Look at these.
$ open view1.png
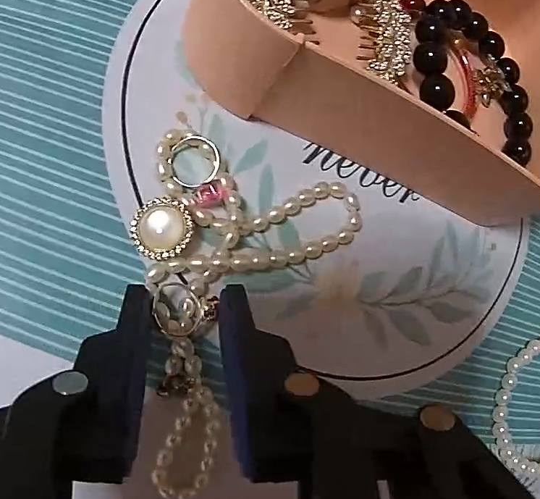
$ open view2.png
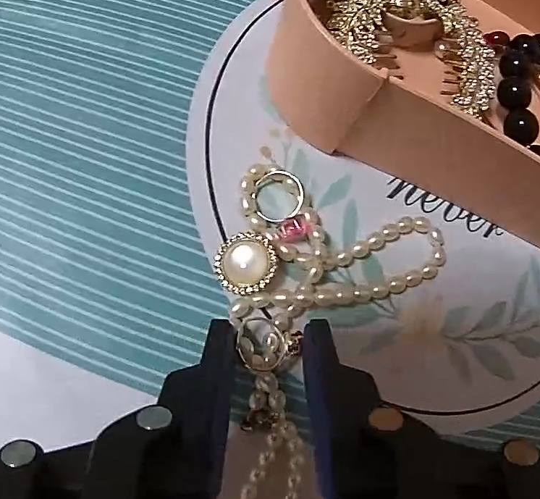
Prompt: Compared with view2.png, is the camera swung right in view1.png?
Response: yes

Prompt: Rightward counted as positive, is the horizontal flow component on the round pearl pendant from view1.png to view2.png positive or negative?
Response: positive

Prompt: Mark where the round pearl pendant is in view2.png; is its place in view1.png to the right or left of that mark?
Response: left

